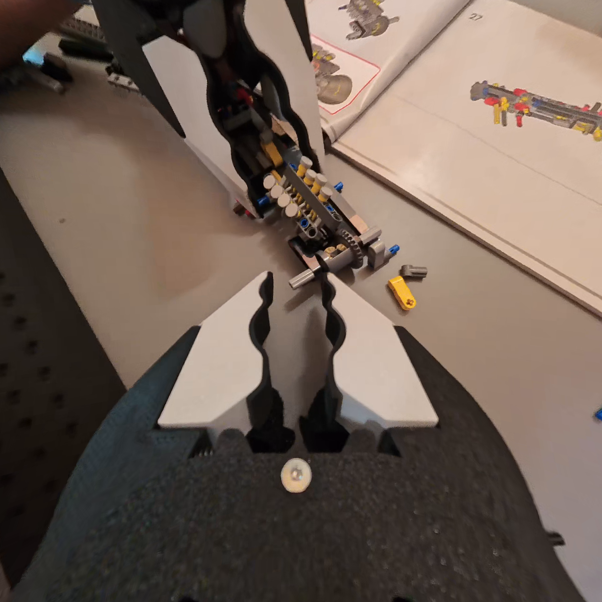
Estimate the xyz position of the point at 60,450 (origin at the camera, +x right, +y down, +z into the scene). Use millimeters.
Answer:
(-147, 91, 155)

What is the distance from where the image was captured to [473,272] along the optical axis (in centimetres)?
17.1

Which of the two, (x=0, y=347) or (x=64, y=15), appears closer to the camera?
(x=0, y=347)

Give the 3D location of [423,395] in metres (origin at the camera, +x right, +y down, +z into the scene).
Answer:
(0.034, 0.026, 0.069)

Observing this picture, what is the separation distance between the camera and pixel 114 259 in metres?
0.20

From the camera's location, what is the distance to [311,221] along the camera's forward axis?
16.1cm

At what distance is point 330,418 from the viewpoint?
0.16 metres

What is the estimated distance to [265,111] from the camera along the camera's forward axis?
0.660 feet

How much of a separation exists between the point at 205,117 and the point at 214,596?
0.19m

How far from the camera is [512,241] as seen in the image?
169 mm

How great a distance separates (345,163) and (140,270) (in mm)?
183

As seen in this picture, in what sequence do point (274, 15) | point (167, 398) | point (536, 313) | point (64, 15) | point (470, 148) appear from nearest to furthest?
point (167, 398) → point (274, 15) → point (536, 313) → point (470, 148) → point (64, 15)

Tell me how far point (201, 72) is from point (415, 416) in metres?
0.19

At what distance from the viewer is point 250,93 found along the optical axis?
0.665ft

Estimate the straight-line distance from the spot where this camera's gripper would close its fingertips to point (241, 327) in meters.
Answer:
0.07

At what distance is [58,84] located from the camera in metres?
0.24

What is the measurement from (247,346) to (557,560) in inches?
3.13

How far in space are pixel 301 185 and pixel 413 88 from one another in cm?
13.9

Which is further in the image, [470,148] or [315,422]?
[470,148]

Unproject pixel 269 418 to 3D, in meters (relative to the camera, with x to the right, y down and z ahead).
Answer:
(-0.020, 0.077, 0.165)

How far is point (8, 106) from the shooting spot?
25.6 centimetres

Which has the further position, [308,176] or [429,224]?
[429,224]

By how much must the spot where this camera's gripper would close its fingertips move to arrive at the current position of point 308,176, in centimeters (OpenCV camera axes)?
(0.6, -6.2, 0.5)

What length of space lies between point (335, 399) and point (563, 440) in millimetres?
166

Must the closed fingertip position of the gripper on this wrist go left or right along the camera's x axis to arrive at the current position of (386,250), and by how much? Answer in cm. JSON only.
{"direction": "right", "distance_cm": 6.0}

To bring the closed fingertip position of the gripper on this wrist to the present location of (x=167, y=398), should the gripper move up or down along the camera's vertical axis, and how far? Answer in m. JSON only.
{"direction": "down", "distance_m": 0.042}

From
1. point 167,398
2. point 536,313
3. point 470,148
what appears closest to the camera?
point 167,398
